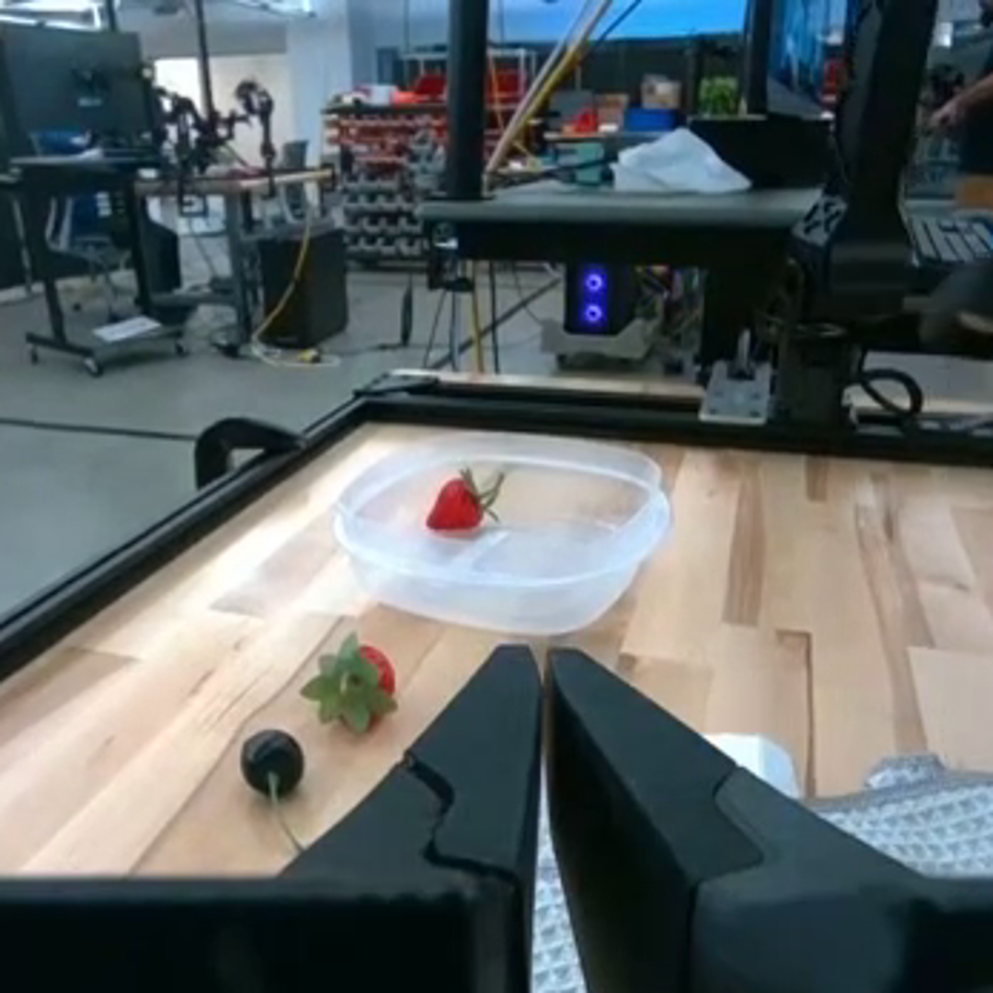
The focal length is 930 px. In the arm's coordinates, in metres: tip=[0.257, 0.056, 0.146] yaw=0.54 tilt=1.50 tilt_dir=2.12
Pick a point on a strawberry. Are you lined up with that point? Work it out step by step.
Strawberry: pixel (353, 685)
Going straight down, the gripper lands: below the picture
Gap right in the picture ≈ -0.060 m
Gap up in the picture ≈ 0.242 m
Picture right, in the arm's axes = (cos(yaw), sin(yaw)) = (cos(0.54), sin(0.54)) = (0.858, 0.514)
Picture up, in the arm's axes = (-sin(yaw), cos(yaw)) = (-0.514, 0.858)
Move = gap right * picture right + gap up * picture up = -0.060 * (0.858, 0.514) + 0.242 * (-0.514, 0.858) = (-0.176, 0.177) m
Target = tip + move = (0.257, 0.056) + (-0.176, 0.177) = (0.081, 0.233) m
Length of the move = sqrt((-0.176)^2 + 0.177^2) = 0.250 m
Lined up (within 0.02 m)? 0.250 >= 0.02, so no
